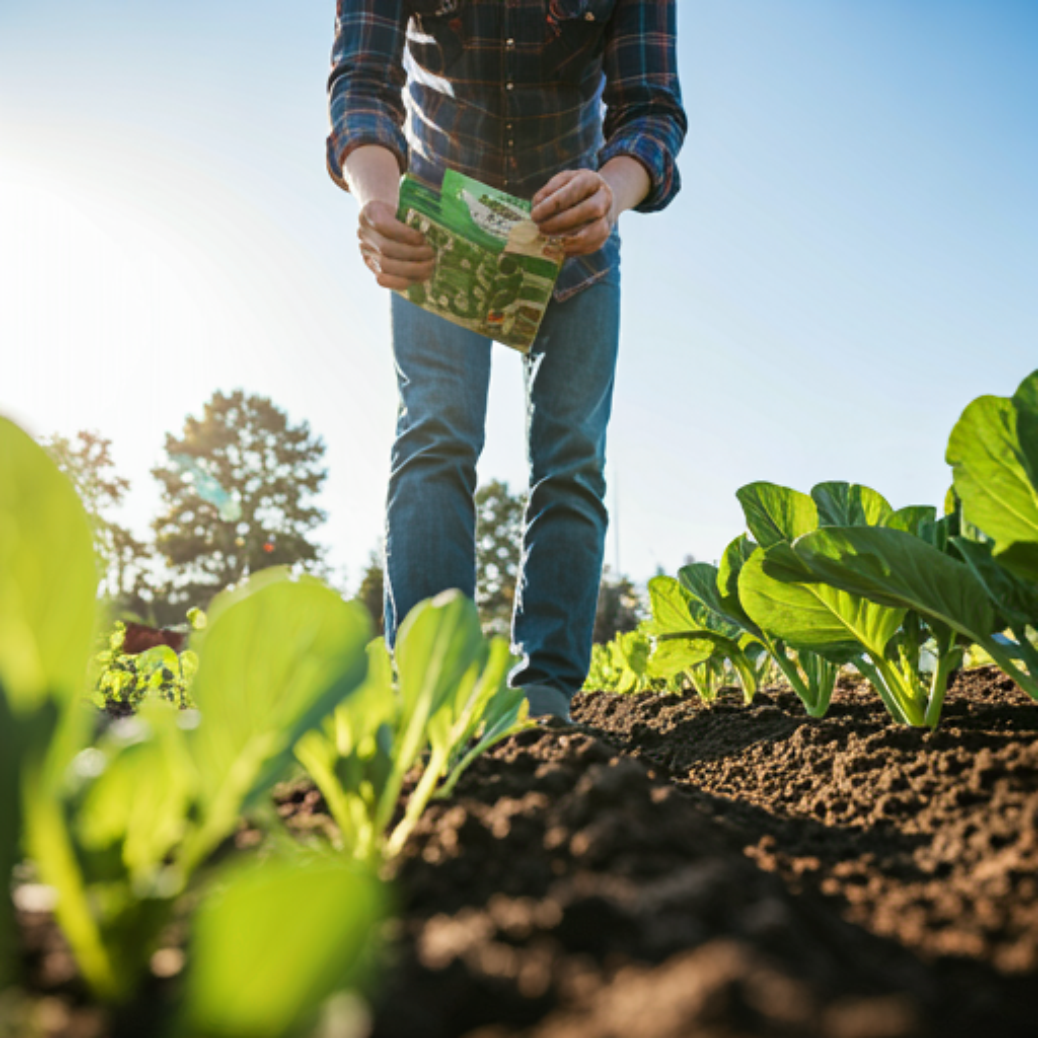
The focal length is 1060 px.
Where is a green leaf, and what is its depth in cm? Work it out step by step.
Location: (268, 684)
Edges: (191, 862), (317, 580)
Span in pixels = √((317 - 191)² + (862 - 580)²) = 309 px
Actual span ≈ 15.8 cm
Distance = focal length · actual span / span in pixels = 1060 · 15.8 / 309 = 54.2 cm
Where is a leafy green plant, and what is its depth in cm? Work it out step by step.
Location: (414, 724)
Edges: (339, 830), (479, 623)
Span in pixels = √((479 - 339)² + (830 - 623)²) = 250 px
Actual span ≈ 16.6 cm
Distance = focal length · actual span / span in pixels = 1060 · 16.6 / 250 = 70.4 cm
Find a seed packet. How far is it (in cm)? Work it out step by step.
Location: (481, 258)
Edges: (412, 177), (536, 335)
Span in pixels = √((536 - 412)² + (335 - 177)²) = 201 px
Actual span ≈ 27.9 cm
Distance = focal length · actual span / span in pixels = 1060 · 27.9 / 201 = 147.1 cm
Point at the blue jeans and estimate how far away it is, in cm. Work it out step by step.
Location: (552, 477)
Edges: (487, 339), (532, 712)
Span in pixels = √((532 - 487)² + (712 - 339)²) = 376 px
Actual span ≈ 58.6 cm
Distance = focal length · actual span / span in pixels = 1060 · 58.6 / 376 = 165.2 cm
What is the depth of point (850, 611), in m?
1.221
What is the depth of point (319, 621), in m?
0.557
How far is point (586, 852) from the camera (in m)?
0.615
